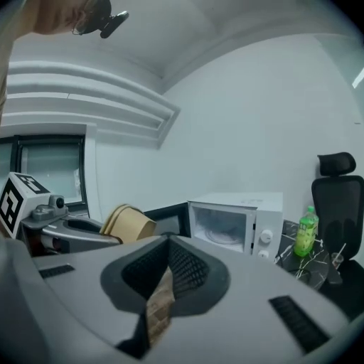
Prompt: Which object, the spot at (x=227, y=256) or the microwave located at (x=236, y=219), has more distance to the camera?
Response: The microwave located at (x=236, y=219)

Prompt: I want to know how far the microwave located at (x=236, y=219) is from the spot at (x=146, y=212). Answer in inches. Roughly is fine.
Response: 21 inches

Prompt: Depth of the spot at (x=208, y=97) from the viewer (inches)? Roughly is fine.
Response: 40 inches

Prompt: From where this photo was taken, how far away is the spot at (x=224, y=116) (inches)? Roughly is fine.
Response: 37 inches

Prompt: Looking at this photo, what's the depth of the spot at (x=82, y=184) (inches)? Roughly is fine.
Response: 37 inches

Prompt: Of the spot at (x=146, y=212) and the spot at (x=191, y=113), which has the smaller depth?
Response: The spot at (x=146, y=212)

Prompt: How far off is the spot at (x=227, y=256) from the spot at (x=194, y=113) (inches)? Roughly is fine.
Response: 55 inches

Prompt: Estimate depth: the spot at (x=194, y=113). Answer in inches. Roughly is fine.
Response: 45 inches

